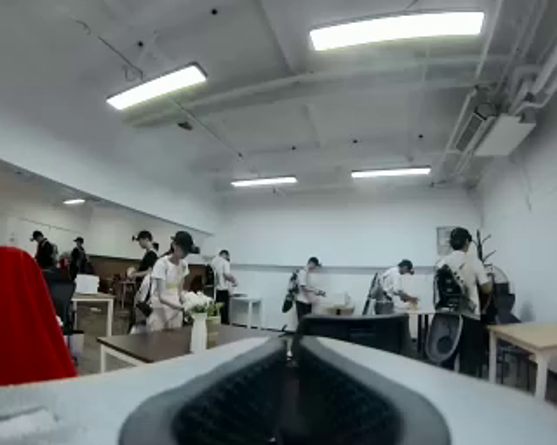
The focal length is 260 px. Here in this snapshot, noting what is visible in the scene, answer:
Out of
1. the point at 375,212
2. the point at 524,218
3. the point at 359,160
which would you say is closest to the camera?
the point at 524,218

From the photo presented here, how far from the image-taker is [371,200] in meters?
5.21

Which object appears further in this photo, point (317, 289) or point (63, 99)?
point (317, 289)

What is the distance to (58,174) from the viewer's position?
9.667 ft

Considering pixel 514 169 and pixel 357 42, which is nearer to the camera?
pixel 357 42

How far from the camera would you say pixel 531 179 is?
8.312ft

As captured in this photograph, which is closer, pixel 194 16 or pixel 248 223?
pixel 194 16

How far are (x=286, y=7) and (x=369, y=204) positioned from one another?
399.2 cm

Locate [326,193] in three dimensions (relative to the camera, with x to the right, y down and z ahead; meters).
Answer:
(1.036, -0.621, 5.594)

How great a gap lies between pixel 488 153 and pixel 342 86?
225.4cm

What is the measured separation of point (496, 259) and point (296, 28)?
4.60m

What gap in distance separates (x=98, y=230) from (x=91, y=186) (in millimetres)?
4330

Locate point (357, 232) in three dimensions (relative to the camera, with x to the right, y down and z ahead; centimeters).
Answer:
(161.1, 20.4, 520.2)

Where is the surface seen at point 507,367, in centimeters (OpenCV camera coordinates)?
(282.0, 187.8, 239.2)

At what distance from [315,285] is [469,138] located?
12.701ft

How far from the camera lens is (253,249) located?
5956 mm

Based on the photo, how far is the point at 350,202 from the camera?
5.36 meters

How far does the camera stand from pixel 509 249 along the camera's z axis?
3.20m

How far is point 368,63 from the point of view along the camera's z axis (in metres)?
2.59

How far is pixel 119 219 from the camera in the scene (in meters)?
6.65

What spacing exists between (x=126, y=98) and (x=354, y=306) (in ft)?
16.33

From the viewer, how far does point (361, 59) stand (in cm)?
260.9

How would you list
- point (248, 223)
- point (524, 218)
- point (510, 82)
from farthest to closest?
point (248, 223)
point (524, 218)
point (510, 82)
